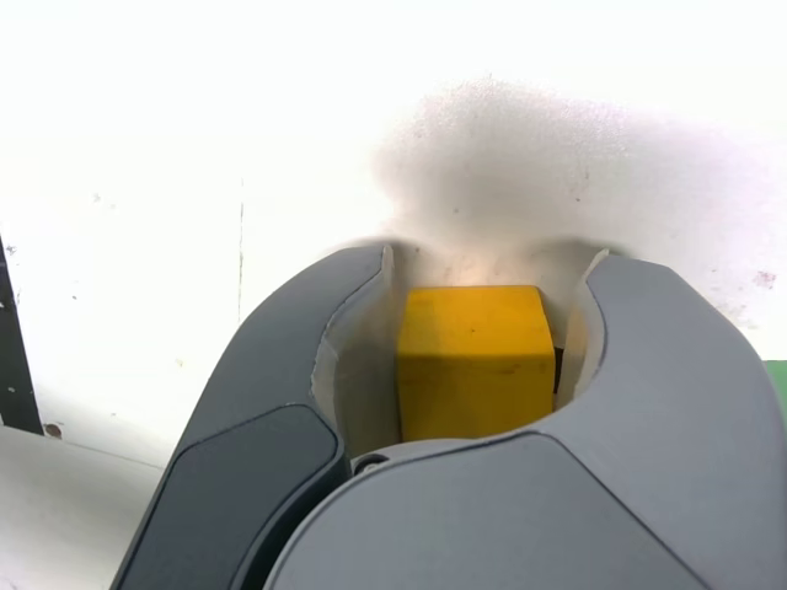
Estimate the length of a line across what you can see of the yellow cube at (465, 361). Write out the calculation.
Physical span ≈ 3.9 cm
Opposite edges: (398, 365), (554, 357)
Span in pixels = √((554 − 398)² + (365 − 357)²) = 156 px
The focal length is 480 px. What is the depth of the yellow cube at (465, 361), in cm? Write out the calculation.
Depth = focal length × physical span / span in pixels = 480 × 3.9 / 156 = 12.0 cm
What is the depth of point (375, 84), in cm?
13.1
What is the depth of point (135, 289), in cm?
17.4
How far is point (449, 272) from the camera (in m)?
0.152
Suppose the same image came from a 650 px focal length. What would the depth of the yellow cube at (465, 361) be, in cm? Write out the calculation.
Depth = focal length × physical span / span in pixels = 650 × 3.9 / 156 = 16.2 cm
